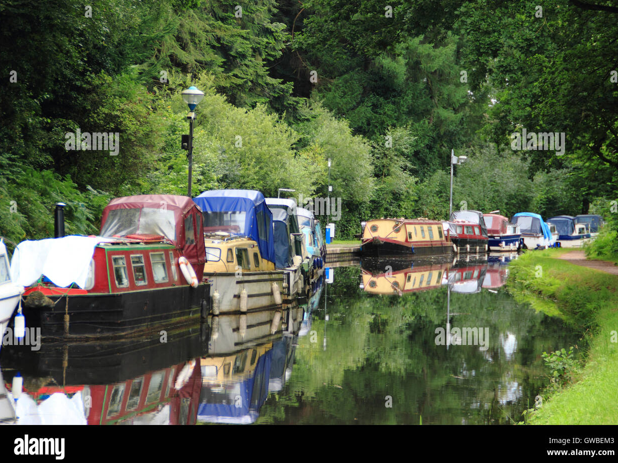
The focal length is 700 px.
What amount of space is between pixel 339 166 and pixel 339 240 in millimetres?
5560

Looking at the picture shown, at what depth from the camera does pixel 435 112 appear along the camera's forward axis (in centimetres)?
6044

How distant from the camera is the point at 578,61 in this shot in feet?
54.7

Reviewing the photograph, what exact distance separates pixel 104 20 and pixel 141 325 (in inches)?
382

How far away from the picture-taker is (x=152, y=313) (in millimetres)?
14370

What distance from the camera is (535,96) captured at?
21521 mm

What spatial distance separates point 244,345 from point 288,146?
76.5 ft

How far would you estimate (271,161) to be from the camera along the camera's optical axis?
113ft

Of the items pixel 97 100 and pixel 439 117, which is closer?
pixel 97 100

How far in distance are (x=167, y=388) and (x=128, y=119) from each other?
1314 cm

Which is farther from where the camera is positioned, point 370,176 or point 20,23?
point 370,176

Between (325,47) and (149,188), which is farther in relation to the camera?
(149,188)

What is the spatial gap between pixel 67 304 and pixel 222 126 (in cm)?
2194

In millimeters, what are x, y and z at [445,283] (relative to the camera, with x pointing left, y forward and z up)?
(-5549, 28587, -2124)

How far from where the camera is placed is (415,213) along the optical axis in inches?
2159

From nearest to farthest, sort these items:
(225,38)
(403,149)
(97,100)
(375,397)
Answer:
(375,397) → (97,100) → (225,38) → (403,149)

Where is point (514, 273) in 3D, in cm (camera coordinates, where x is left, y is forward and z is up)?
(-858, 2942, -175)

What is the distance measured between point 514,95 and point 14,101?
50.4 ft

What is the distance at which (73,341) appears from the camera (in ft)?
42.8

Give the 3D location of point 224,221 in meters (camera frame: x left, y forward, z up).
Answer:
(2.33, 19.41, 0.28)

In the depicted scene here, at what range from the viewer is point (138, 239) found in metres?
15.1

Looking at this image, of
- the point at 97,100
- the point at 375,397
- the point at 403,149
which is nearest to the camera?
the point at 375,397
